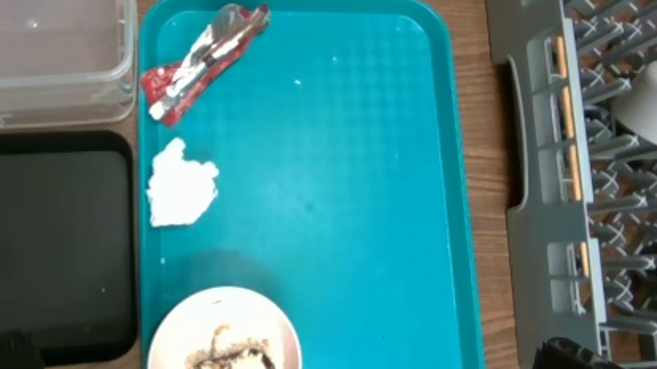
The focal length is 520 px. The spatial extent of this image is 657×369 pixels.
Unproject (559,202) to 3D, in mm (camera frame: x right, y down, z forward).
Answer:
(199, 16, 465)

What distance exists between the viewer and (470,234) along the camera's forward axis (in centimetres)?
50.4

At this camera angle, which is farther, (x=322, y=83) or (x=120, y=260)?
(x=322, y=83)

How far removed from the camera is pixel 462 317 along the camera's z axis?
50.2cm

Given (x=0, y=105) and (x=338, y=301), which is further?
(x=338, y=301)

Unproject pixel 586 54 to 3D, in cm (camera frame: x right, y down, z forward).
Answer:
(27.5, -13.9, 57.1)

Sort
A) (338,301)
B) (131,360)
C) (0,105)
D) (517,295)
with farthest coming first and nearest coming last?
(517,295) > (338,301) > (131,360) > (0,105)

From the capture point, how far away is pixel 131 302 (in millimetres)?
434

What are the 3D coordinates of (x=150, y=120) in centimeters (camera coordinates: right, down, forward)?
(-16.0, -5.8, 45.1)

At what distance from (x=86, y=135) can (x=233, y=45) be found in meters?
0.152

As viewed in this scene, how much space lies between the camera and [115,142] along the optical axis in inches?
17.53

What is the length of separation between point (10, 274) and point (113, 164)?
125 millimetres

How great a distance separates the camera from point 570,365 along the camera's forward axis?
3.48 inches

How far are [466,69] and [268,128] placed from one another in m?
0.220

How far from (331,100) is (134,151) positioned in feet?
0.627

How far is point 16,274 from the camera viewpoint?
0.416 meters

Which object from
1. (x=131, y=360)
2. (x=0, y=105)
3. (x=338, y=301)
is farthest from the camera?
(x=338, y=301)

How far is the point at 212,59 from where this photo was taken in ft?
1.430

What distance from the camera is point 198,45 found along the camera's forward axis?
1.425ft

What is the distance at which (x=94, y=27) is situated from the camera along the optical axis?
0.457 meters

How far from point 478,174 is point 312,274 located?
197mm

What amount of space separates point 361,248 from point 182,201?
17.2cm

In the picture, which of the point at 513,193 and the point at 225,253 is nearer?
the point at 225,253
